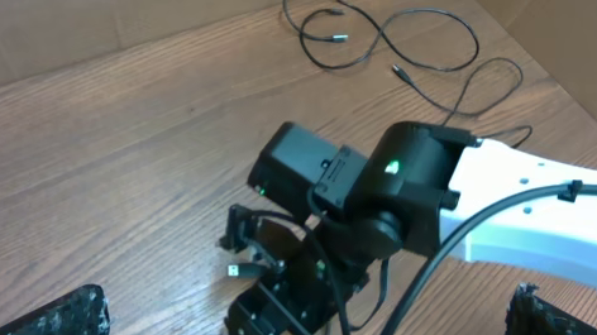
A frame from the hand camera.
From the viewpoint of this photo, the surface at (358, 119) is 68 centimetres away.
From the viewpoint of this photo, the surface at (252, 173) is 33 centimetres away.
From the viewpoint of this photo, the surface at (584, 46) is 78 centimetres away.
